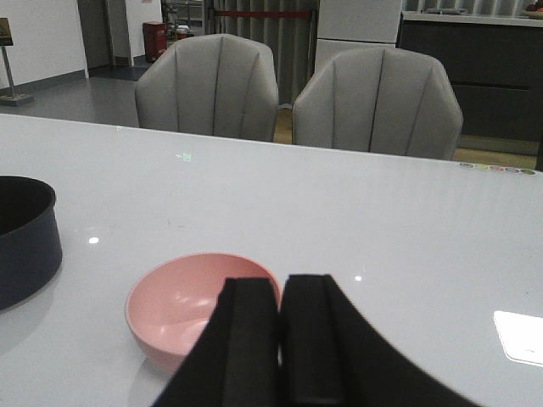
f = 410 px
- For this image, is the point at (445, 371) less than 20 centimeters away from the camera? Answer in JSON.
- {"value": false}
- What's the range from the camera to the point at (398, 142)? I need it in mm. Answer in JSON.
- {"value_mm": 1266}
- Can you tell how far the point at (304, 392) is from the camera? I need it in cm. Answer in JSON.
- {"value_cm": 7.9}
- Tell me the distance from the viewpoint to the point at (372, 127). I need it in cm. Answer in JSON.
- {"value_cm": 129.8}
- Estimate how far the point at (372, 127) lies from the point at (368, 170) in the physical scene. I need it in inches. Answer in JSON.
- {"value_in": 21.6}
